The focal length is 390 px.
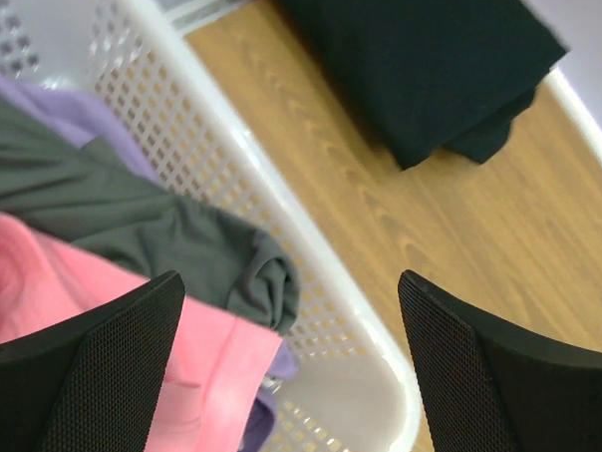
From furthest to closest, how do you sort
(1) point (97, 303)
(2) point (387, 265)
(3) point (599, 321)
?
1. (3) point (599, 321)
2. (2) point (387, 265)
3. (1) point (97, 303)

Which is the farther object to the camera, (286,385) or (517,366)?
(286,385)

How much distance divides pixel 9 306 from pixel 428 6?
375 millimetres

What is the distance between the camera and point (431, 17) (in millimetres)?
340

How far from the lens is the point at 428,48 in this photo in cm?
32.9

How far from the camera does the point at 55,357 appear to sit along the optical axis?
0.247 feet

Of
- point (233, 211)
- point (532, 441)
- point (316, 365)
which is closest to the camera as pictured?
point (532, 441)

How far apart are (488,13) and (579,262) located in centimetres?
28.9

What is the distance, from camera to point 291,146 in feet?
1.084

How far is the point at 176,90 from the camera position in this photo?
0.667ft

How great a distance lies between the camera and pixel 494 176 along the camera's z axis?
16.27 inches

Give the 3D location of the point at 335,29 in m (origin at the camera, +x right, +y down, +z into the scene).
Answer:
(0.027, -0.156, 0.311)

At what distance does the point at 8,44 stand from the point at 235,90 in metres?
0.150

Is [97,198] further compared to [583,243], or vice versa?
[583,243]

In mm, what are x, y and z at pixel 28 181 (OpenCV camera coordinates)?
(-138, -23, 197)

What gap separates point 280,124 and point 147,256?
170 mm

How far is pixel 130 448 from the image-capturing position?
0.105 metres

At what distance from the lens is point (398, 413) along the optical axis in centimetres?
20.4

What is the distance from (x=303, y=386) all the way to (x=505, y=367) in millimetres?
207

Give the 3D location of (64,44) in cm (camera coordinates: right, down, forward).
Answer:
(-14.6, -11.2, 24.1)

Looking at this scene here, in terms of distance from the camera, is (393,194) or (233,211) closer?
(233,211)

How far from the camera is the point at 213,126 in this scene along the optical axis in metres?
0.200

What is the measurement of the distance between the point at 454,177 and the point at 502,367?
0.350m
